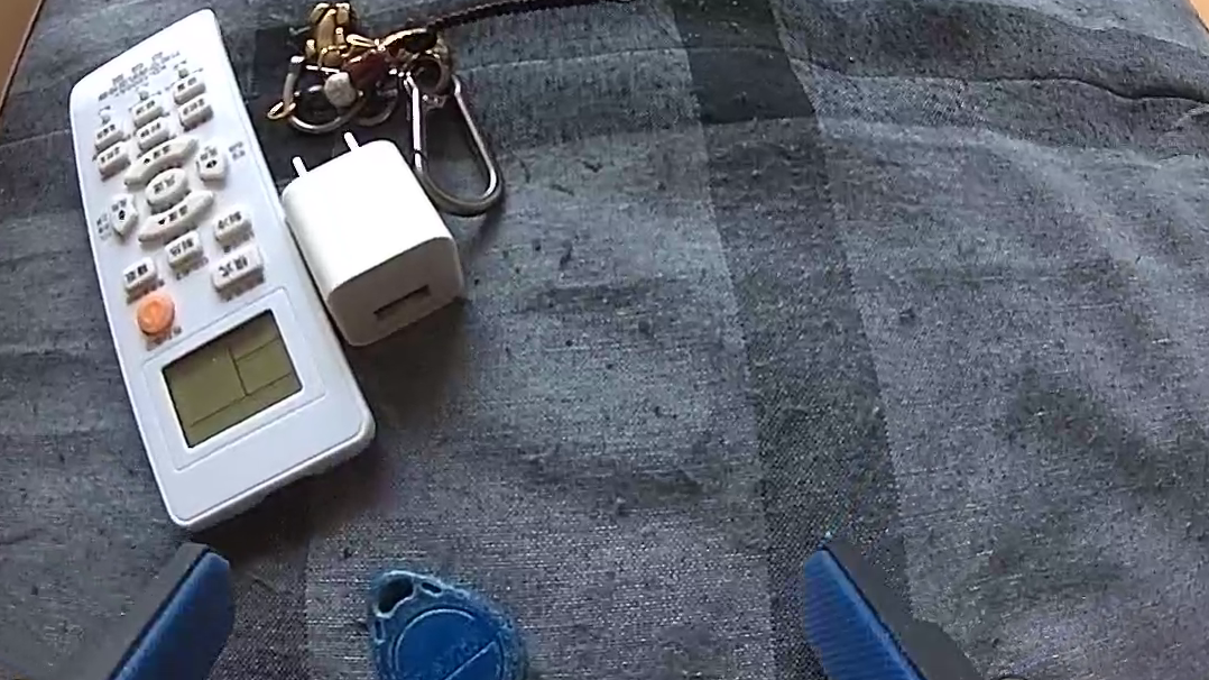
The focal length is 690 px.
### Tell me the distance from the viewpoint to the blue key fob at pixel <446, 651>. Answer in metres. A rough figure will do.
The depth is 0.12 metres.

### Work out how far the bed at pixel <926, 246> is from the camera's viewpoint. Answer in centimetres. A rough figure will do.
The camera is 14 centimetres from the bed at pixel <926, 246>.

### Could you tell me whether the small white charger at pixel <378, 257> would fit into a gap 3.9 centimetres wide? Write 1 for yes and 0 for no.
1

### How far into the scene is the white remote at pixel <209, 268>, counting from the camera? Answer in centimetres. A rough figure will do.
Maybe 13 centimetres.

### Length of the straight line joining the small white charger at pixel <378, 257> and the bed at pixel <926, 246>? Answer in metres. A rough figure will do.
Around 0.12 metres.

